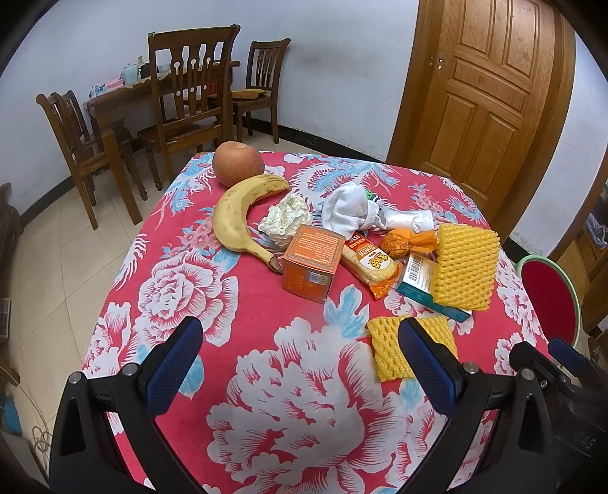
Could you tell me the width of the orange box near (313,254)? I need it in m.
0.043 metres
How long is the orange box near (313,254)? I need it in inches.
2.5 inches
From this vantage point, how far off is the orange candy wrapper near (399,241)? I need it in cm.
24.8 centimetres
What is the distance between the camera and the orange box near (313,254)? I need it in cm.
19.3 centimetres
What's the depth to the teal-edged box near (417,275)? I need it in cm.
22.0 centimetres
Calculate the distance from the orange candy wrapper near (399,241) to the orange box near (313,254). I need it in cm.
11.6 centimetres
